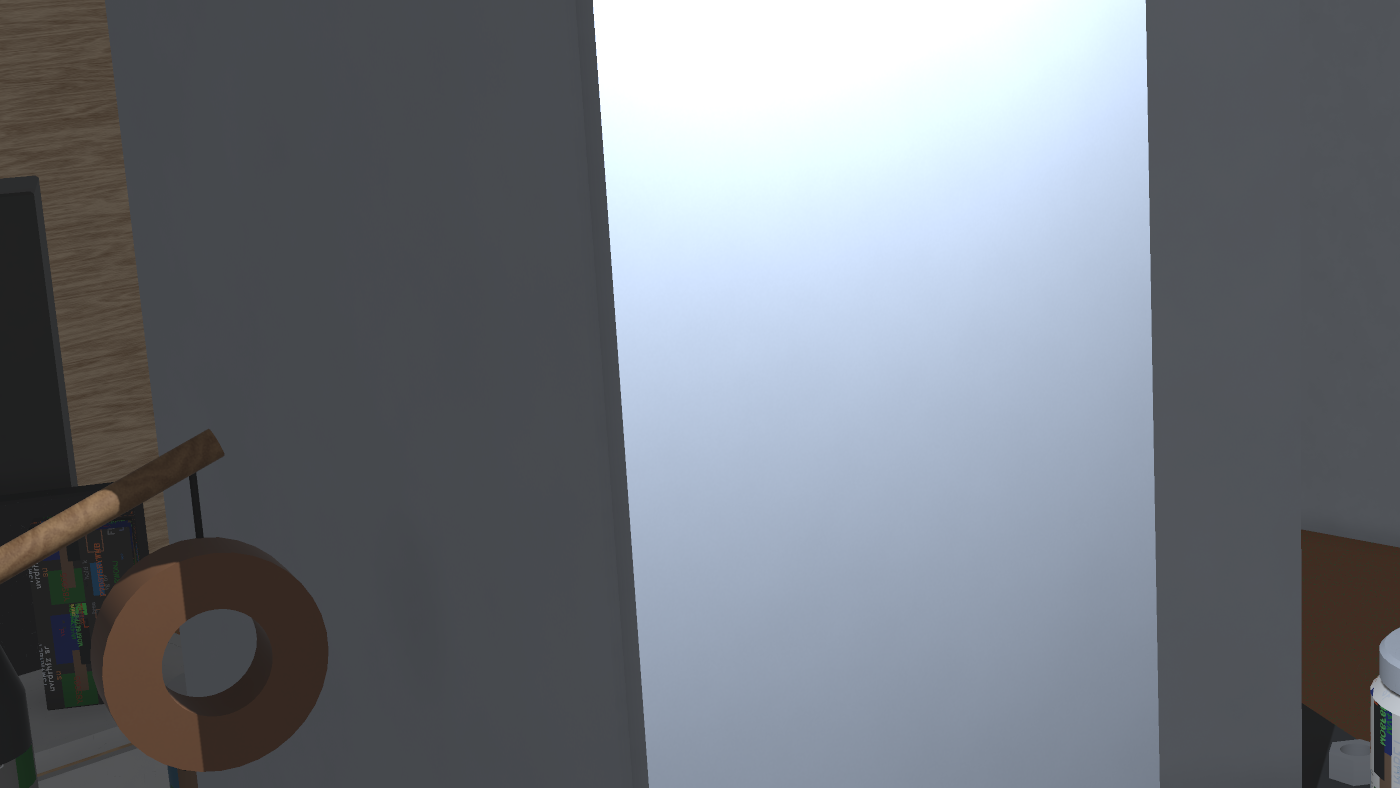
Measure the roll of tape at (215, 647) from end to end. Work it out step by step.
Real size ≈ 6.5 cm
Edge pixels: (118, 726), (299, 581)
Size in the image = √((299 − 118)² + (726 − 581)²) = 232 px
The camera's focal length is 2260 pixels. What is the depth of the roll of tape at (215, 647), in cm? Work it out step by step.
Depth = focal length × real size ÷ size in the image = 2260 × 6.5 ÷ 232 = 63.3 cm
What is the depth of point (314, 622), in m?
0.66
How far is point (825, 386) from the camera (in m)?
0.60
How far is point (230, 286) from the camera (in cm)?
77.4
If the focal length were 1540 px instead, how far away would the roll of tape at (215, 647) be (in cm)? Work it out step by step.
Depth = focal length × real size ÷ size in the image = 1540 × 6.5 ÷ 232 = 43.1 cm
